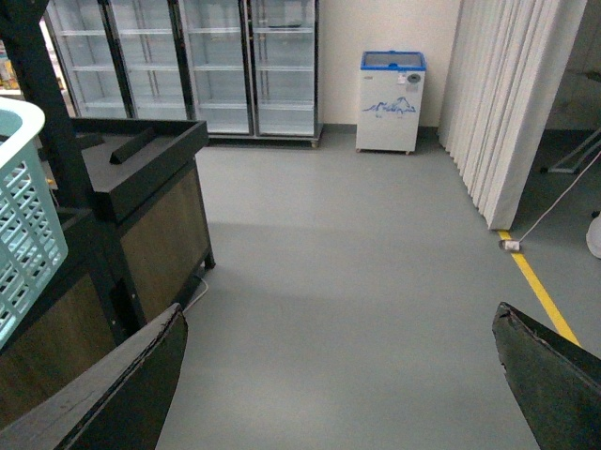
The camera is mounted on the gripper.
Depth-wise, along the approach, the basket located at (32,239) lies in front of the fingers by 24 cm.
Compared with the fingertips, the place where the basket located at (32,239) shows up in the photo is higher.
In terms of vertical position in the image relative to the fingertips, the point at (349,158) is further up.
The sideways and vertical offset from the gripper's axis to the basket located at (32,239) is 28 cm left and 12 cm down.
